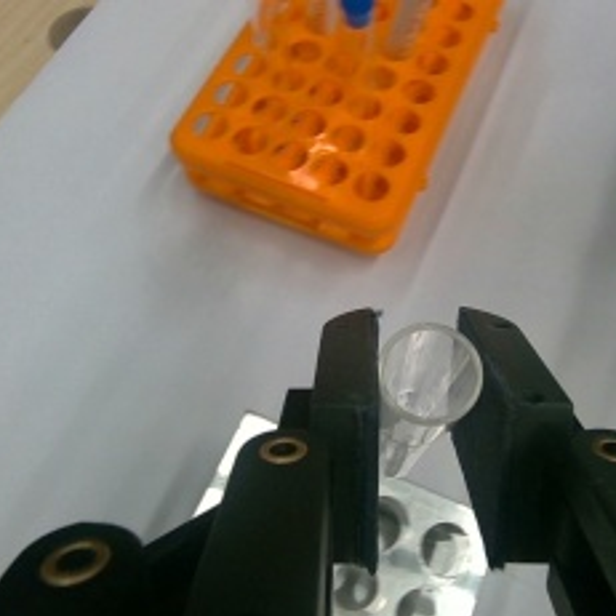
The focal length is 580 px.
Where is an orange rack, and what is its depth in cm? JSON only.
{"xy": [305, 137], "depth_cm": 29.6}
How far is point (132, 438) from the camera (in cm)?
28.2
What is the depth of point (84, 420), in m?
0.28
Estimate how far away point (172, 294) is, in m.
0.31
